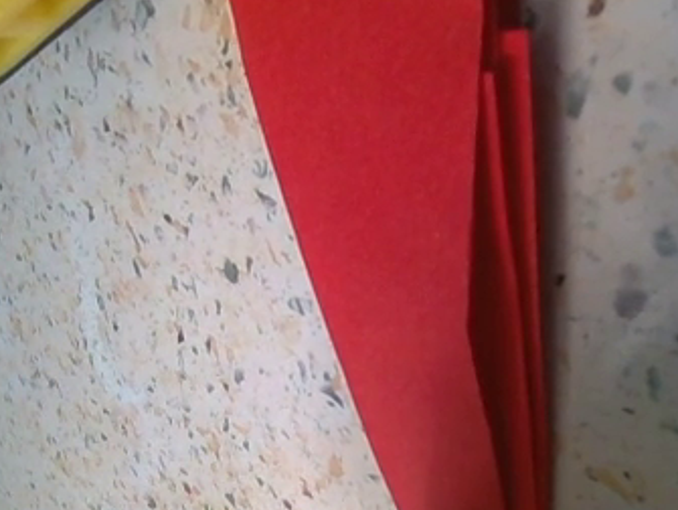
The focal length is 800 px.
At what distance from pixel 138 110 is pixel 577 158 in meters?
0.08

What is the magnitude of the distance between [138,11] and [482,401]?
0.247ft

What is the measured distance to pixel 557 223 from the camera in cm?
6.7

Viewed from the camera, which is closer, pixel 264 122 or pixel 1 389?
pixel 264 122

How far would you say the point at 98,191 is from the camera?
142 mm

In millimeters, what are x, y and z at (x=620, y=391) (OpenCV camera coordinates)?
(24, 12, 65)

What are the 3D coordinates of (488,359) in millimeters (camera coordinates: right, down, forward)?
(14, 10, 74)

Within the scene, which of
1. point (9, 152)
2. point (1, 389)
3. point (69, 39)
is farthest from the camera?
point (1, 389)

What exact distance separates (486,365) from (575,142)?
0.074 ft

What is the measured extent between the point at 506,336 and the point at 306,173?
2.9 centimetres

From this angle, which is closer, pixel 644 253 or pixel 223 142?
pixel 644 253

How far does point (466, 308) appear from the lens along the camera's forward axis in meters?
0.07

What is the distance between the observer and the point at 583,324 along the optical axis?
66 mm

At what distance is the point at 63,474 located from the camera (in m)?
0.20

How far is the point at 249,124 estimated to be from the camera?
10.0 cm

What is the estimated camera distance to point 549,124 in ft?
0.21

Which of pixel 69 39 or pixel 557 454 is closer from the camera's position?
pixel 557 454

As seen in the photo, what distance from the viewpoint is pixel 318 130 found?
3.31 inches

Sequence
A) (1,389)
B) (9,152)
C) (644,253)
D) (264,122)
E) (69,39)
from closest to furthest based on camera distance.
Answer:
(644,253) < (264,122) < (69,39) < (9,152) < (1,389)

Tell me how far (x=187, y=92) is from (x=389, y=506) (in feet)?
0.20

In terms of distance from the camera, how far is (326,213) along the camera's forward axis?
86 millimetres

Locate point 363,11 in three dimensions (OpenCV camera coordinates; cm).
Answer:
(0.2, -2.2, 7.5)

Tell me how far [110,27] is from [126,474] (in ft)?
0.30
